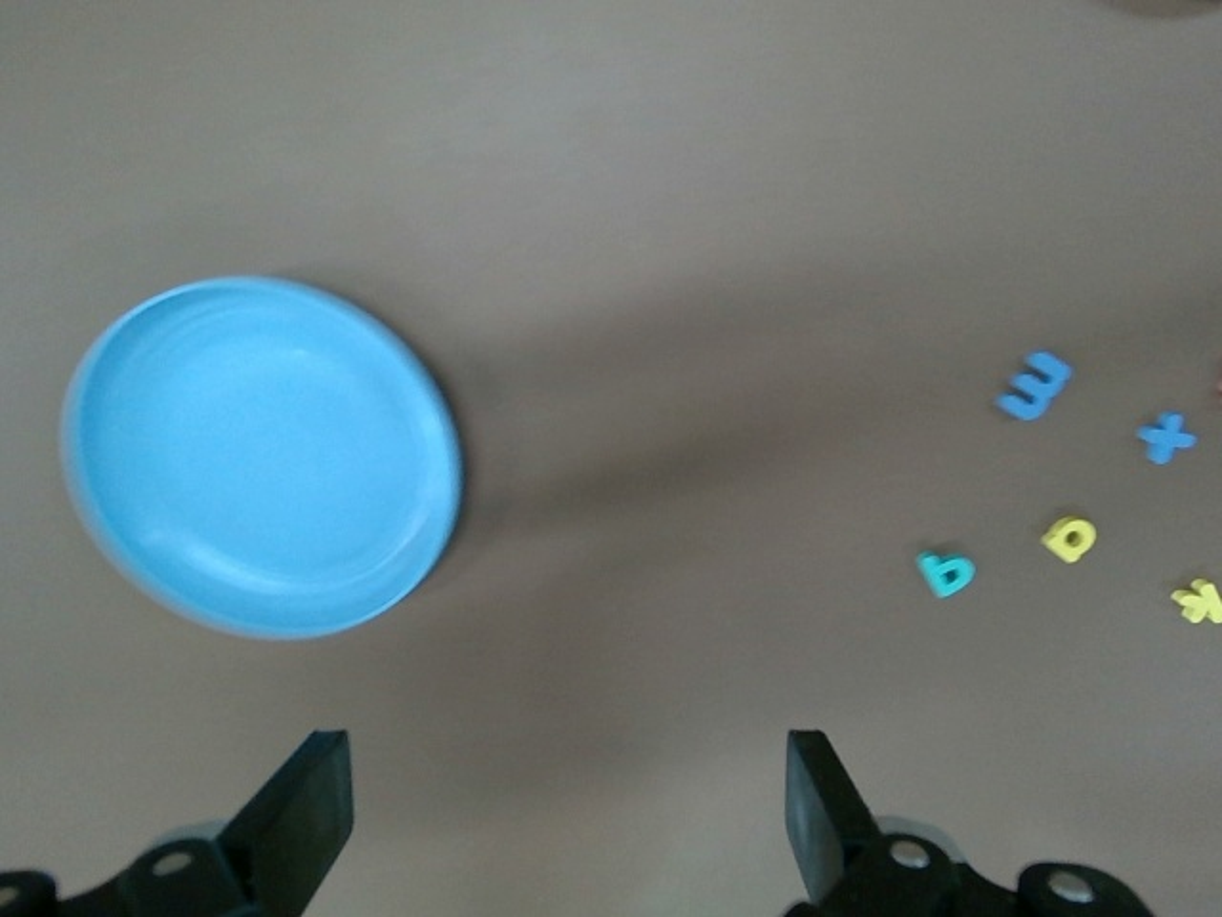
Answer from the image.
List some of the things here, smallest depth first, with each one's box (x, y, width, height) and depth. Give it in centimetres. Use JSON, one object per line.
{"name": "blue plate", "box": [61, 277, 401, 361], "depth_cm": 40.1}
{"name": "blue letter", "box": [997, 352, 76, 68], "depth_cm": 41.6}
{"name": "blue plus sign", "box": [1138, 413, 59, 51], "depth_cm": 42.7}
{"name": "yellow letter", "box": [1041, 516, 55, 48], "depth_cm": 45.3}
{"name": "blue letter", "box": [916, 552, 60, 46], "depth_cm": 45.4}

